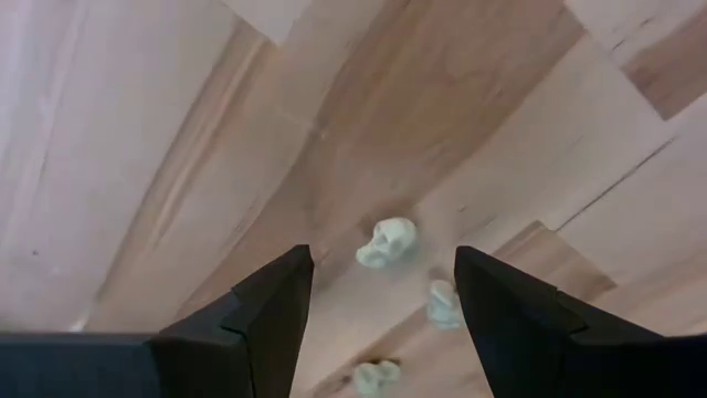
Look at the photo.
Prompt: What depth would a depth sensor at the camera report for the Halloween decoration at column 386, row 240? Tell me briefly.
Response: 4.7 inches.

Prompt: What's the minimum gripper opening that fits around the Halloween decoration at column 386, row 240? Tell me briefly.
Response: 0.6 inches or so.

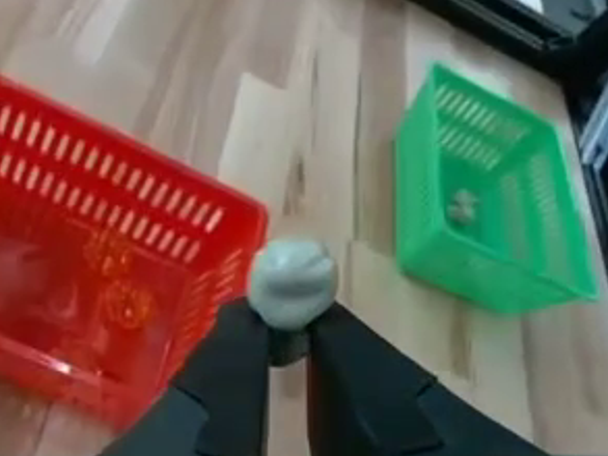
Prompt: What depth would a depth sensor at the camera report for the pale whitish round trinket at column 293, row 280? Tell me briefly.
Response: 3.8 inches.

Prompt: What's the minimum gripper opening that fits around the pale whitish round trinket at column 293, row 280? Tell me briefly.
Response: 0.5 inches or so.

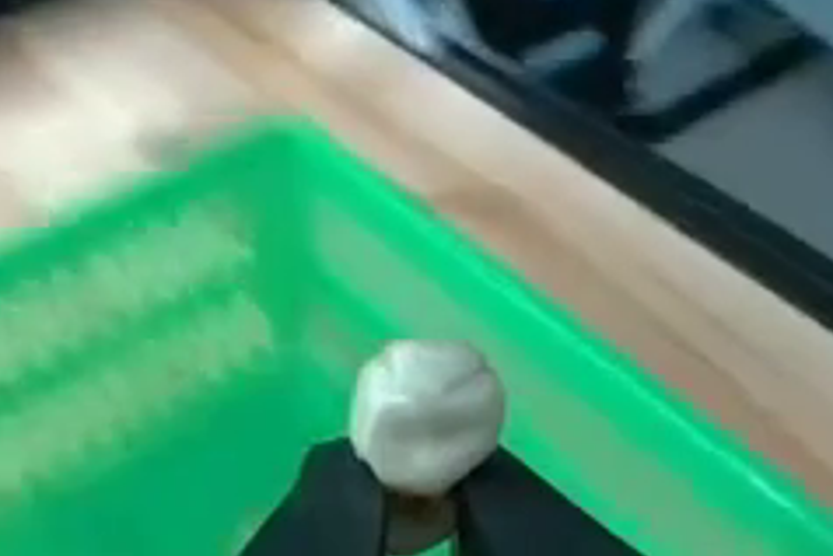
Prompt: What depth would a depth sensor at the camera report for the green basket at column 586, row 424? Tell me briefly.
Response: 7.6 inches.

Prompt: What's the minimum gripper opening that fits around the pale whitish trinket at column 428, row 410? Tell me briefly.
Response: 0.5 inches or so.

